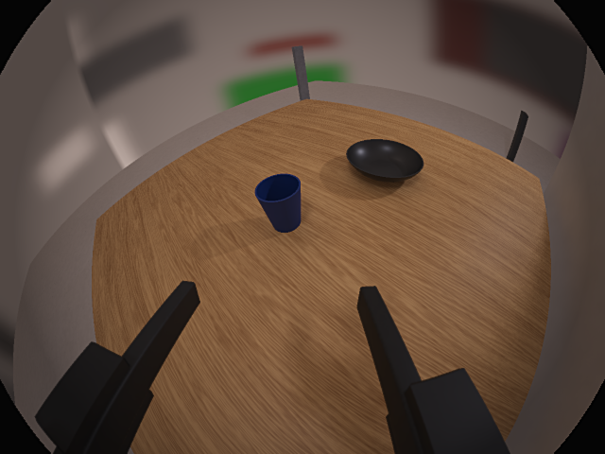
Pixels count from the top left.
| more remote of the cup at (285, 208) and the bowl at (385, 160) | bowl |
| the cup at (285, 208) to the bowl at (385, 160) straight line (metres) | 0.316 |
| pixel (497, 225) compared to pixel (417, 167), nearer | pixel (497, 225) |
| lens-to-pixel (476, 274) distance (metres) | 0.250 |
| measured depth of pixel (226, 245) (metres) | 0.365 |
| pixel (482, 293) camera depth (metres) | 0.227 |
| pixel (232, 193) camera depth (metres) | 0.473 |
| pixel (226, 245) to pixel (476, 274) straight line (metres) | 0.435 |
